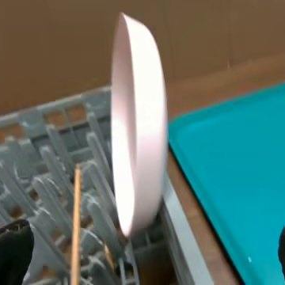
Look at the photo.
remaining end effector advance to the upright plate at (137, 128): 6 centimetres
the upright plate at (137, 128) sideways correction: Left 1 centimetre
